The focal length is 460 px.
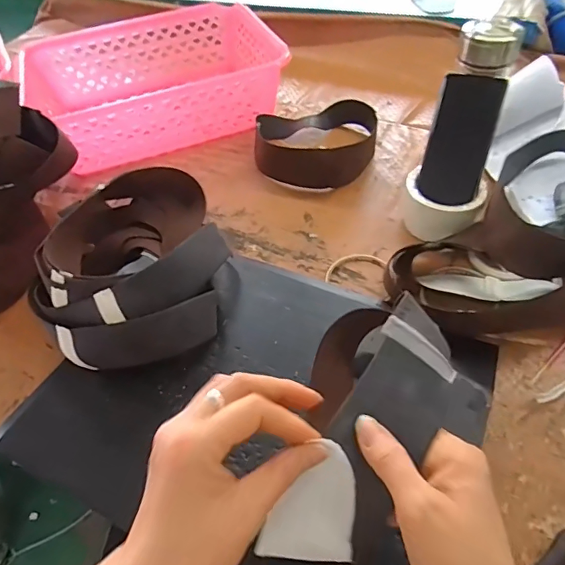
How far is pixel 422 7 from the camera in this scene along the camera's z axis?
3.031 ft

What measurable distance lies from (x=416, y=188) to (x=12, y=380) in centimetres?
52.8

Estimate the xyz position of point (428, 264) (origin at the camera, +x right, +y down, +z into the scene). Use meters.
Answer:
(0.179, -0.022, 0.566)

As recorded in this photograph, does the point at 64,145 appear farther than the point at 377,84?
No

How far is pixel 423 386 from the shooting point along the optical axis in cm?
28.4

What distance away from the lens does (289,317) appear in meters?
0.51

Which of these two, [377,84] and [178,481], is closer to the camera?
[178,481]

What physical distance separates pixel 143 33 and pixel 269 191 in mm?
454

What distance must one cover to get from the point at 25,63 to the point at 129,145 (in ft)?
0.93

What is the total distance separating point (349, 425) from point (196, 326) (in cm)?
23.1

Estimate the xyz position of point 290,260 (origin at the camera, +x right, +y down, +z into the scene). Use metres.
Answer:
(0.010, -0.028, 0.590)

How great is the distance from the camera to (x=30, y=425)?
18.31 inches

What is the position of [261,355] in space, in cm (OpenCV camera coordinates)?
(-2.2, 7.6, 48.0)

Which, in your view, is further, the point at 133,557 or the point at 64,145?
the point at 64,145

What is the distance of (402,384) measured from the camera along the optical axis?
0.29 m

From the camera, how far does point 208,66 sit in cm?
93.7

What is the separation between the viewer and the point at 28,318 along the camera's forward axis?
0.56 m

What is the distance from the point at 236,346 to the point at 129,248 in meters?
0.19

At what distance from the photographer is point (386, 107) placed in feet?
2.80

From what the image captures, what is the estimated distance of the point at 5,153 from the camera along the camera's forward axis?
54.2cm

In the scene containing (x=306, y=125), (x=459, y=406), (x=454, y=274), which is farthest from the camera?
(x=306, y=125)

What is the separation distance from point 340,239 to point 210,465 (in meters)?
0.41

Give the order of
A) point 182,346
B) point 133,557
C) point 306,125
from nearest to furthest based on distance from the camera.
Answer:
point 133,557, point 182,346, point 306,125
